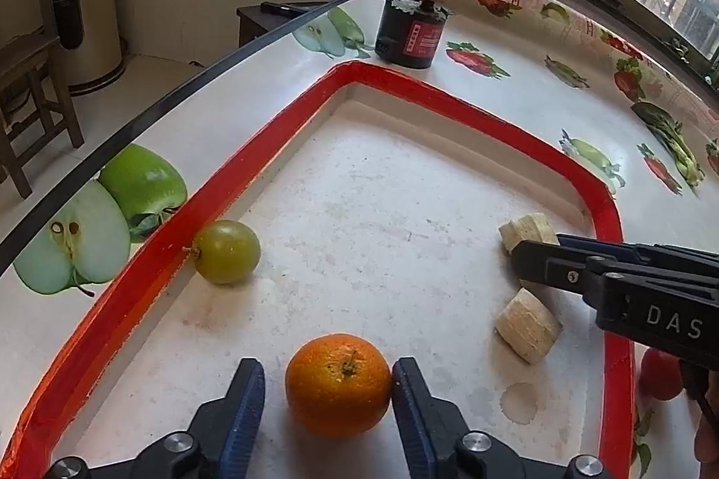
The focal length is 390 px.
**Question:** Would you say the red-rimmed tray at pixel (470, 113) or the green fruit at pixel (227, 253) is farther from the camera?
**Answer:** The red-rimmed tray is the farther one.

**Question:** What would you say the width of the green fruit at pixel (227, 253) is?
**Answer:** roughly 0.028 m

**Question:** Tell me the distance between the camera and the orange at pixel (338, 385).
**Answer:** About 0.112 m.

